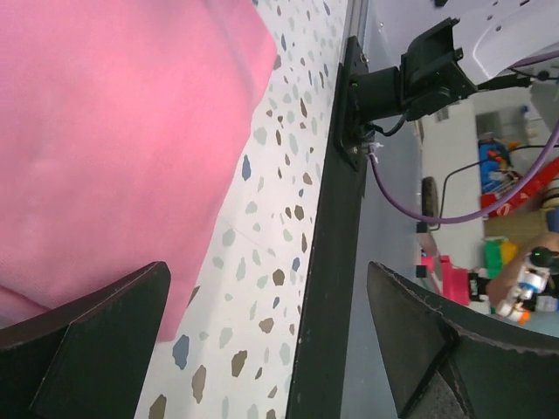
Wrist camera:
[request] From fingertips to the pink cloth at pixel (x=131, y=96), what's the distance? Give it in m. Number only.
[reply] 0.096
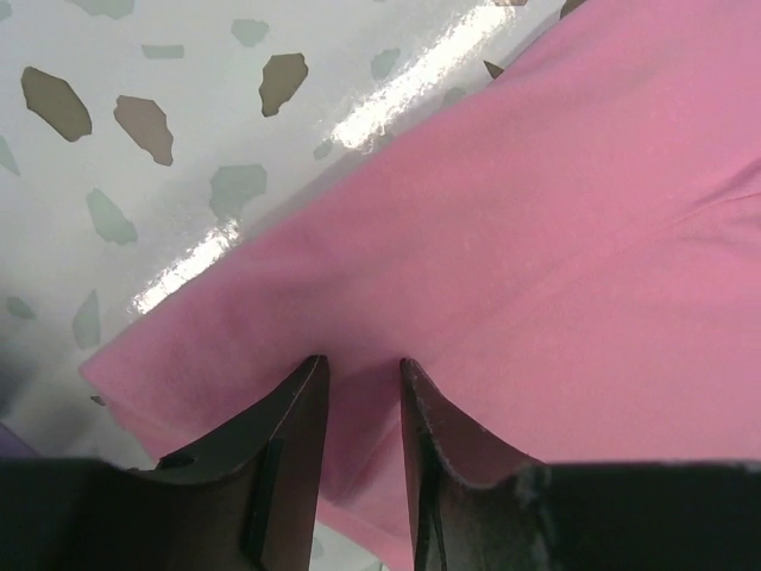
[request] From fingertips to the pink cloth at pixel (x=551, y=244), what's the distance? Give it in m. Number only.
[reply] 0.073
